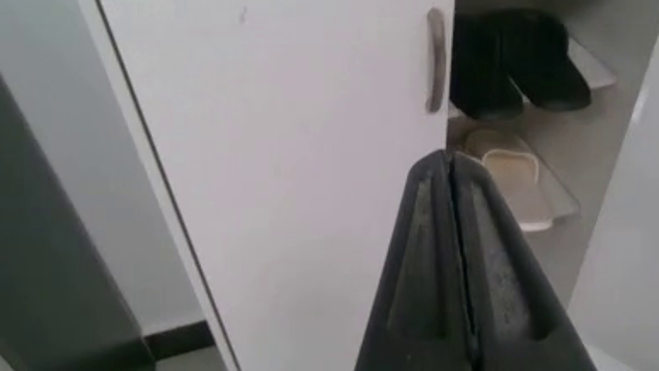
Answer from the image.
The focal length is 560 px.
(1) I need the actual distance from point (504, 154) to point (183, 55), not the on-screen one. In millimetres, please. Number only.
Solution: 519
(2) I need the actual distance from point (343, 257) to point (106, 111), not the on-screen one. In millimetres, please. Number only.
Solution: 366
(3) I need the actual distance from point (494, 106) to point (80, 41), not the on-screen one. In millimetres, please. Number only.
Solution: 463
